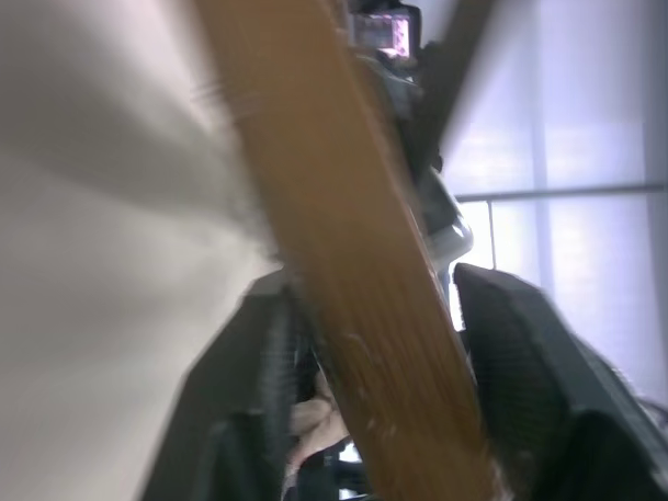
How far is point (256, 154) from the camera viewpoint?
79 millimetres

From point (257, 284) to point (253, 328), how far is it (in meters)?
0.015

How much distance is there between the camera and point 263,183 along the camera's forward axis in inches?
3.11

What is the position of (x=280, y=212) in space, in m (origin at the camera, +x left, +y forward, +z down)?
(0.010, 0.079, -0.007)

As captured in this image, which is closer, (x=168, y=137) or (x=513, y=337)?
(x=513, y=337)

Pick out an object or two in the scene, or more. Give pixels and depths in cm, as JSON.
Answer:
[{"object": "wood rail", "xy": [351, 257], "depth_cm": 7.8}]

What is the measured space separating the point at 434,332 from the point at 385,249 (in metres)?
0.017

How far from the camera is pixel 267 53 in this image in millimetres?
78

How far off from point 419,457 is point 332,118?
0.063 meters

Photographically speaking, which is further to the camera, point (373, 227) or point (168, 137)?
point (168, 137)

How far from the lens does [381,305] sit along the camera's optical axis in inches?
3.07

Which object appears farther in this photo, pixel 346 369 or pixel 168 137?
pixel 168 137

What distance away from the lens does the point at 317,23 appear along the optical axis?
76 millimetres

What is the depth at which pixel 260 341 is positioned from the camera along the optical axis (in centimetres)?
6.7

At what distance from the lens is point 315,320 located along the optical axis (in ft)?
0.261

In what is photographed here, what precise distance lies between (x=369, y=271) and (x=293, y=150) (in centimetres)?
2.6

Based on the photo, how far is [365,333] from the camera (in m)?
0.079

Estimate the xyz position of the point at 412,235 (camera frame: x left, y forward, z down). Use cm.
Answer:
(-1.4, 7.6, -0.3)
